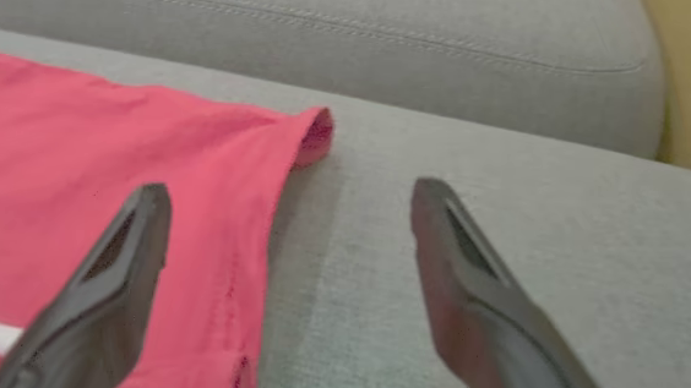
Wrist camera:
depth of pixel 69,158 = 0.22 meters
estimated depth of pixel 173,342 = 0.17 meters
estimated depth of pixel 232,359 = 0.16 meters
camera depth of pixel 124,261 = 0.09 meters
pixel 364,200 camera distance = 0.24 meters
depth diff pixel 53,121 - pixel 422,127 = -0.07 meters
